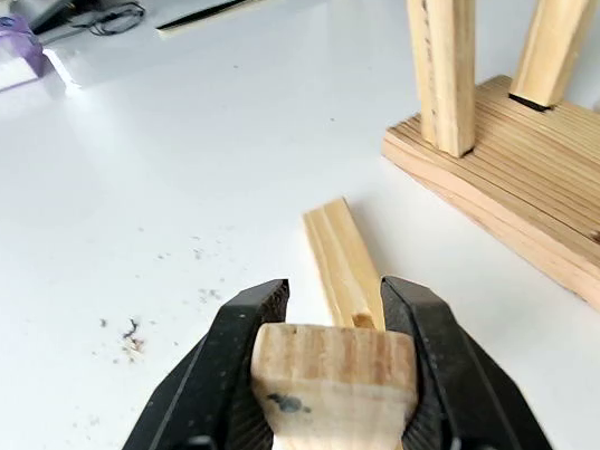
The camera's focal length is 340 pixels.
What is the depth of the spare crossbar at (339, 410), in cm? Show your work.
True span: about 3.1 cm
Opposite edges: (264, 413), (414, 408)
Span in the image = sqrt((414 - 264)^2 + (413 - 408)^2) = 150 px
Distance = focal length * true span / span in the image = 340 * 3.1 / 150 = 7.0 cm
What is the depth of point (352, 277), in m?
0.20
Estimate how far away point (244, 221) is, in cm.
26.3
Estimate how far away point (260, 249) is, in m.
0.24
